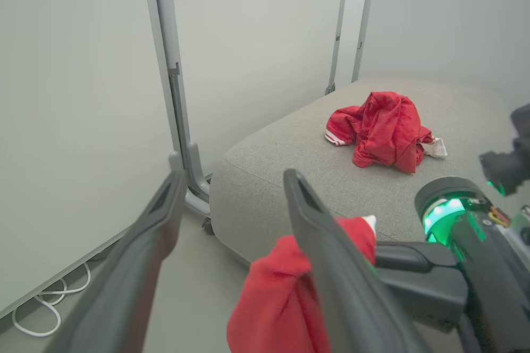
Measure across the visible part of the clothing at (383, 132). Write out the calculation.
Actual size ≈ 16.0 cm
Endpoints: (353, 106), (418, 163)
Size in pixels = sqrt((418 - 353)^2 + (163 - 106)^2) = 86 px
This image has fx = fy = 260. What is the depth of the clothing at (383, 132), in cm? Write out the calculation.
Depth = focal length * actual size / size in pixels = 260 * 16.0 / 86 = 48.4 cm
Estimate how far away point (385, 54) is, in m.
1.332
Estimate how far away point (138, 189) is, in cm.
76.1
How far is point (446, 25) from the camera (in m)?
1.104
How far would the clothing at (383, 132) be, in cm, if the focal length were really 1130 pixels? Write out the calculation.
Depth = focal length * actual size / size in pixels = 1130 * 16.0 / 86 = 210.2 cm
